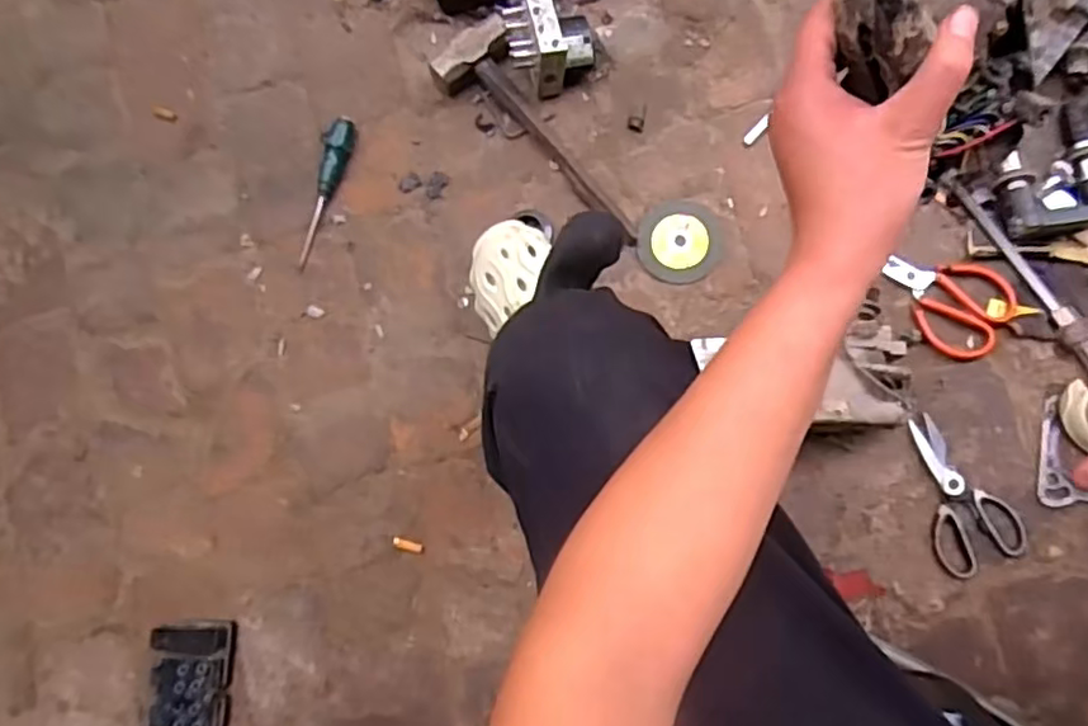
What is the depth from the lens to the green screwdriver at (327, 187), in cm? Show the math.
Edges: (349, 119), (299, 268)
Physical size parallel to the image plane ~ 19.3 cm
Apparent size = sqrt((349 - 299)**2 + (268 - 119)**2) = 157 px
Focal length ~ 760 px
Depth = focal length * physical size / apparent size = 760 * 19.3 / 157 = 93.4 cm
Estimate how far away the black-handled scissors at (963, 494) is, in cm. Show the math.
Edges: (910, 413), (975, 574)
Physical size parallel to the image plane ~ 19.2 cm
Apparent size = sqrt((975 - 910)**2 + (574 - 413)**2) = 174 px
Depth = focal length * physical size / apparent size = 760 * 19.2 / 174 = 83.9 cm
